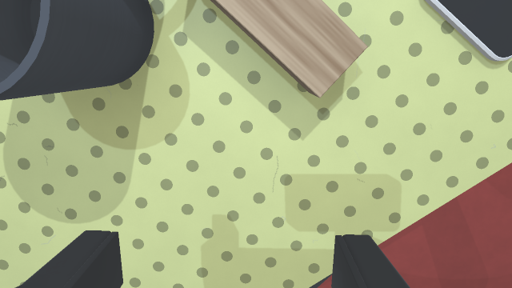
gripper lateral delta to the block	Right by 3.2 centimetres
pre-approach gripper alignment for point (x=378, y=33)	Right by 8.8 centimetres / up by 8.4 centimetres
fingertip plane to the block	8.5 centimetres
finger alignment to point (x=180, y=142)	Left by 4.5 centimetres / up by 1.1 centimetres
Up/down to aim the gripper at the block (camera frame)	Up
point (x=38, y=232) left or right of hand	Left
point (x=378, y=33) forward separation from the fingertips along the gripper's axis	12.6 centimetres
